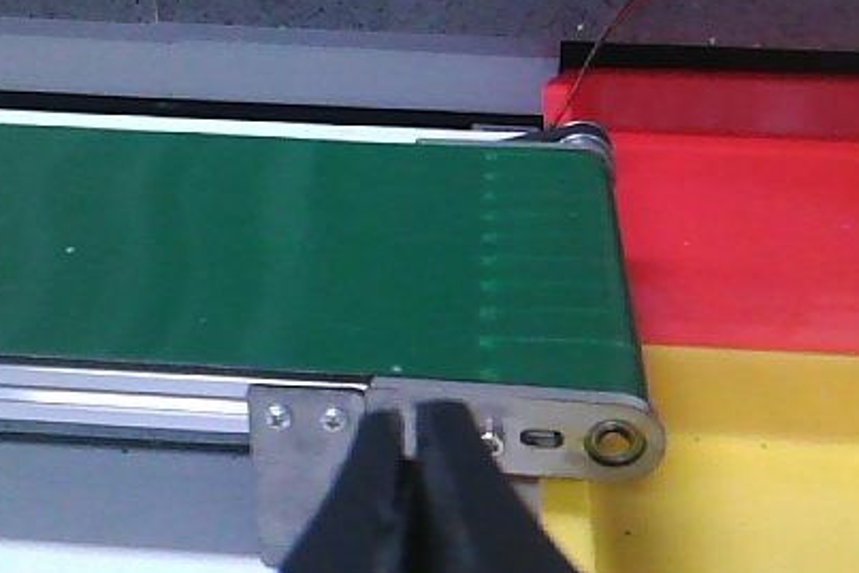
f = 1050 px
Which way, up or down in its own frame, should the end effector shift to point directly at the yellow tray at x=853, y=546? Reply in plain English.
For pointing at the yellow tray at x=853, y=546, the required vertical shift in the gripper frame is down.

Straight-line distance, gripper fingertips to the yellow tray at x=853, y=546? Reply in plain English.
The gap from the gripper tips to the yellow tray at x=853, y=546 is around 10.2 in.

